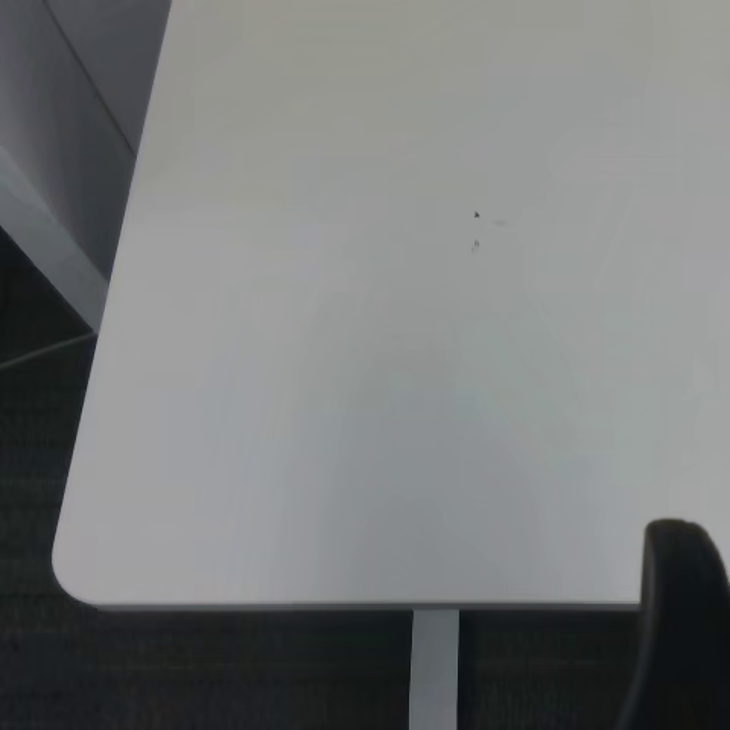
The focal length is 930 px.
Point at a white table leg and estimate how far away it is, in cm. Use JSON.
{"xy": [434, 677], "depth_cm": 127.2}
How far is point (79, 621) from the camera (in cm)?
134.4
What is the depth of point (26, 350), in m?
1.543
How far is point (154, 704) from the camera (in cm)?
129.2
